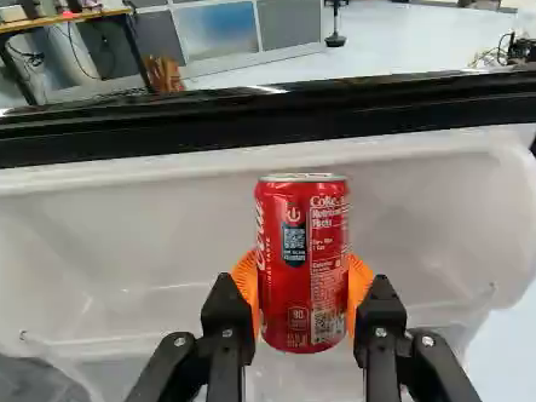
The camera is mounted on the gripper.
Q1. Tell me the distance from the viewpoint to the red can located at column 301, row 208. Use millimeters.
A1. approx. 155 mm

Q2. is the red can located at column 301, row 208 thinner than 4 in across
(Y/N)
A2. Y

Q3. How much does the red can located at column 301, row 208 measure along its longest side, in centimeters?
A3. approx. 10.3 cm

